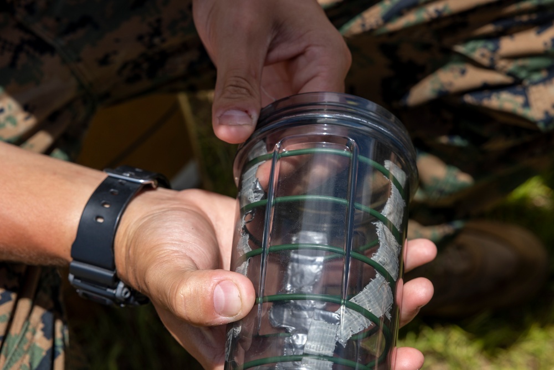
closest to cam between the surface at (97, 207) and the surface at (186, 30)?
The surface at (97, 207).
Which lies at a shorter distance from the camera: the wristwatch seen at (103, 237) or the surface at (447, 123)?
The wristwatch seen at (103, 237).
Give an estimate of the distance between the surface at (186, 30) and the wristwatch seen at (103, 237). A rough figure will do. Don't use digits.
Fifteen centimetres.
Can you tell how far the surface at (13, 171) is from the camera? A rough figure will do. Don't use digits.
Forty-four centimetres.
